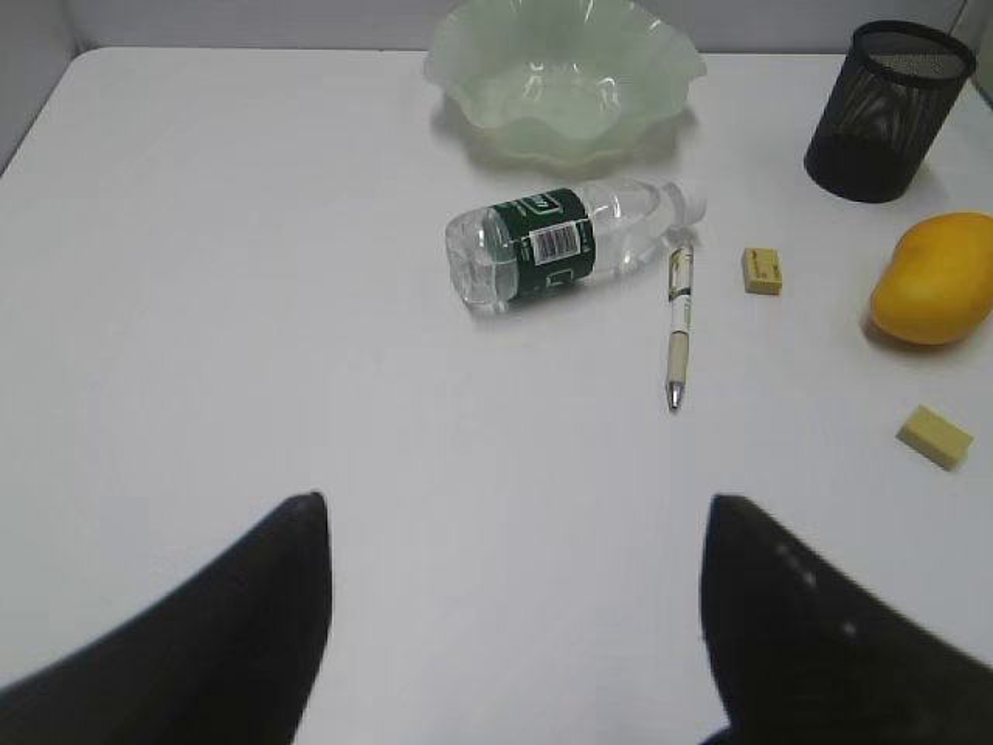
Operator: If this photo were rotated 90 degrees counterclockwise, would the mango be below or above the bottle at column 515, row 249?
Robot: Above
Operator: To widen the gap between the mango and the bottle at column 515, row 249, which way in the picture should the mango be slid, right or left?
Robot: Right
